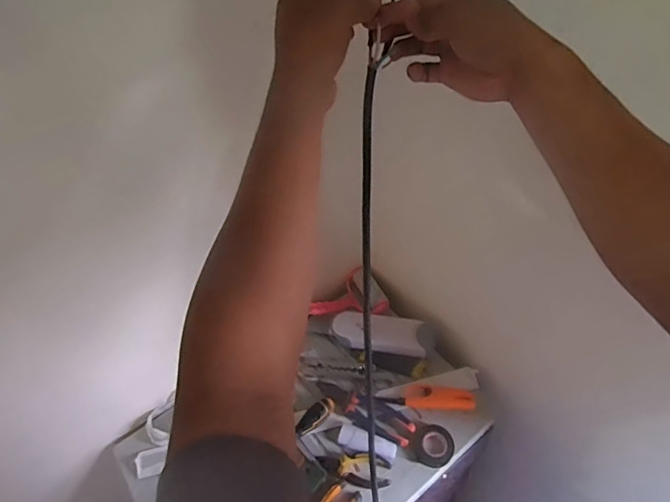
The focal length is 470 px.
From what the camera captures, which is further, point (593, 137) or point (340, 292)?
point (340, 292)

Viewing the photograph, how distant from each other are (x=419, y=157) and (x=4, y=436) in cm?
87.0

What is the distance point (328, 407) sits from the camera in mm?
845

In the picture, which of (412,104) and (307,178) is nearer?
(307,178)

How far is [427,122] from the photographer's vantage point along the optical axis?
0.944 meters

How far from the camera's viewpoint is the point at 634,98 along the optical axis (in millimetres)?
543

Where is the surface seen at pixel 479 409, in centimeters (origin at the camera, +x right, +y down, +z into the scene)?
(26.5, 29.1, 85.4)

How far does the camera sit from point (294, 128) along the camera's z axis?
1.252ft

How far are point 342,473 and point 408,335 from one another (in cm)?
27.8

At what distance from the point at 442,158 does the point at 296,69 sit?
2.075 feet

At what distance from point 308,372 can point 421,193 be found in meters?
0.444

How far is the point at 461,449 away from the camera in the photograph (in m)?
0.819

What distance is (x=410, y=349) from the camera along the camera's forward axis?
35.66 inches

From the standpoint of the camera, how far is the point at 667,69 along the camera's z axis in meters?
0.512

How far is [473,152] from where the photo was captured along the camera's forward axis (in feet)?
3.081

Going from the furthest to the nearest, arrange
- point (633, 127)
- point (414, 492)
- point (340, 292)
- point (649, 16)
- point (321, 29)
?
point (340, 292) > point (414, 492) > point (649, 16) > point (321, 29) > point (633, 127)

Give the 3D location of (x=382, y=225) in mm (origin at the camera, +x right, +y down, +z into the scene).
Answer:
(106, -57, 1031)

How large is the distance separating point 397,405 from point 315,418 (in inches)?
6.10

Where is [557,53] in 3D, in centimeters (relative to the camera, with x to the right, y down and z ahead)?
(18.1, -16.1, 37.8)

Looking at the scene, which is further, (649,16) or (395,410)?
(395,410)

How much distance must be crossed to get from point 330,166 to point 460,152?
269 mm

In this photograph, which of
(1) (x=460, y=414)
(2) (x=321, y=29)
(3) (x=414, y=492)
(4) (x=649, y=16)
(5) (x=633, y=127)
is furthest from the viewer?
(1) (x=460, y=414)

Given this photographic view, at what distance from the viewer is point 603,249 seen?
0.389 metres
